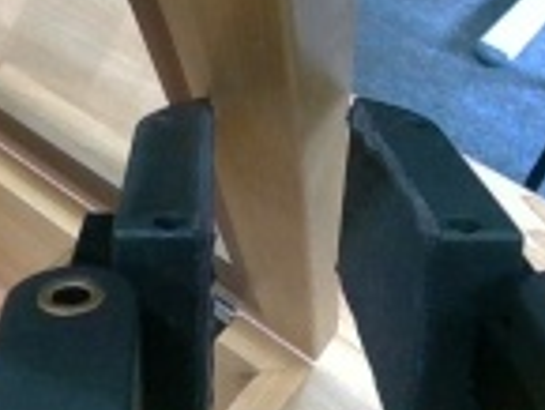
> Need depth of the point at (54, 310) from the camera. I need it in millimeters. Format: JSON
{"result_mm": 68}
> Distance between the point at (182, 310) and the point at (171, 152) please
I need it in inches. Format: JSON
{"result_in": 0.8}
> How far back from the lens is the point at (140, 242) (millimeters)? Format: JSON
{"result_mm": 74}
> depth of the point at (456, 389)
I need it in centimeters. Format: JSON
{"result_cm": 8.4}
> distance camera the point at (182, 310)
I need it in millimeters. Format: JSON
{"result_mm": 77}
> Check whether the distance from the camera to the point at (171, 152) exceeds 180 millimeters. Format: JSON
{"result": false}
